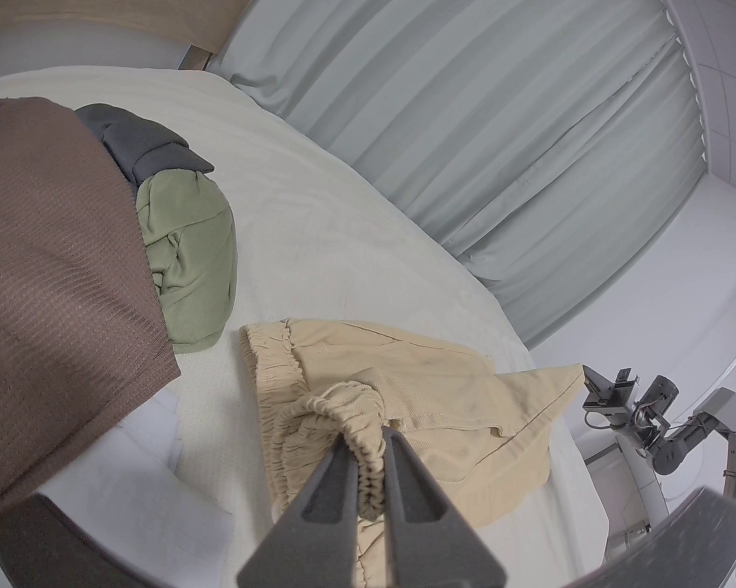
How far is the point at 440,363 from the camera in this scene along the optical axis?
28.3 cm

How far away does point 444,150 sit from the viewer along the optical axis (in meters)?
0.974

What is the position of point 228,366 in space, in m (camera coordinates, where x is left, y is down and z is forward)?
(0.084, 0.043, 0.129)

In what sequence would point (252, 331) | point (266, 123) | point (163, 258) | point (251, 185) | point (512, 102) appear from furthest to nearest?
point (512, 102) → point (266, 123) → point (251, 185) → point (252, 331) → point (163, 258)

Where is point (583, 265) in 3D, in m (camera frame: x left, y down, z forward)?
(-1.564, -0.226, 1.397)

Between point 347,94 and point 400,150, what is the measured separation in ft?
1.050

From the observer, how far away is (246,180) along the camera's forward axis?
0.282 metres

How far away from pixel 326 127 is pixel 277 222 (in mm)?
867

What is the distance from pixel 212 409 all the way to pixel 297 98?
1103mm

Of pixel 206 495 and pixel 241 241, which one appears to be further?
pixel 241 241

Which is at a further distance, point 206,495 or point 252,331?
point 252,331

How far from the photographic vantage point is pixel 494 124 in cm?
88.5

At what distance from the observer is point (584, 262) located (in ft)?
4.530

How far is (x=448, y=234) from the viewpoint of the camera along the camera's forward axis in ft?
4.111

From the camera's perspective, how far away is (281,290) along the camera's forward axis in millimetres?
202

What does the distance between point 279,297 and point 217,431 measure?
116 mm

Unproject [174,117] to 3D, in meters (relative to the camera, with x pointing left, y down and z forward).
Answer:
(0.287, -0.269, 0.251)

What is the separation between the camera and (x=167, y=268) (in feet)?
0.350

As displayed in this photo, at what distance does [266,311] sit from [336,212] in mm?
305

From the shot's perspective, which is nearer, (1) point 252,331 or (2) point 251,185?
(1) point 252,331

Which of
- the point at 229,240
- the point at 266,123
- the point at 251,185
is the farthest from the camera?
the point at 266,123

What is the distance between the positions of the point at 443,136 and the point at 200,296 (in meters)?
1.150

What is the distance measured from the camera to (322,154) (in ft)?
2.527
